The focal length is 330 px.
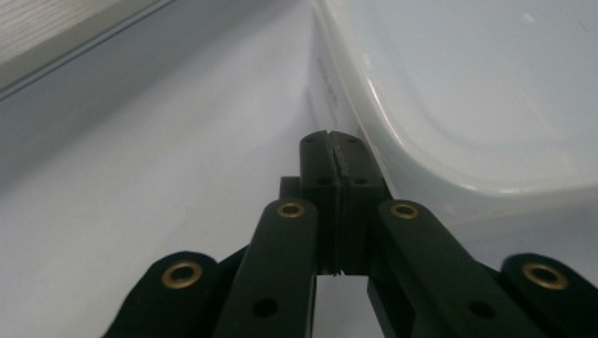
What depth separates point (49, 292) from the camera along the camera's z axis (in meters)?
0.113

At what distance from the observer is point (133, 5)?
0.166m

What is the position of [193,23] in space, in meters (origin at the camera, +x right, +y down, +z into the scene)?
(-0.057, -0.079, 0.180)

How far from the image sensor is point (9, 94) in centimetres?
14.7

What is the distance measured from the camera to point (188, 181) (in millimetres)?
136

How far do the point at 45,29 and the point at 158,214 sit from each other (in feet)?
0.332

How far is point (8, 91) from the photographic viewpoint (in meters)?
0.144

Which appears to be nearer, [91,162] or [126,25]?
[91,162]

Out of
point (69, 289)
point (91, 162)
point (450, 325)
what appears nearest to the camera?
point (450, 325)

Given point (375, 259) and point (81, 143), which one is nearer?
point (375, 259)

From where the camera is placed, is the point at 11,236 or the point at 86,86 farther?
the point at 86,86

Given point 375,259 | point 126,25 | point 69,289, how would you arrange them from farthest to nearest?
point 126,25
point 69,289
point 375,259

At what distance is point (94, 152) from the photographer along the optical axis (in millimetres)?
139

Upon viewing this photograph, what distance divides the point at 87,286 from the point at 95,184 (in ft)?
0.130

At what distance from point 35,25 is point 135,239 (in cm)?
11.0

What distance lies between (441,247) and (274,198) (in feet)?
0.266

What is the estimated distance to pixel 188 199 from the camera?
5.22 inches

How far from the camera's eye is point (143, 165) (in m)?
0.138

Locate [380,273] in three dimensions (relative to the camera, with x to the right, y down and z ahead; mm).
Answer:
(19, 24, 75)

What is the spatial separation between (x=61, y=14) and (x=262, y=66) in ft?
0.309

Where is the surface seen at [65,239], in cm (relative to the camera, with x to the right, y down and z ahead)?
(-8.5, 2.6, 12.2)

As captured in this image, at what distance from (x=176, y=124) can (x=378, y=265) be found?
0.365ft

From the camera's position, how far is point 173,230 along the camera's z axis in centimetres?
12.6
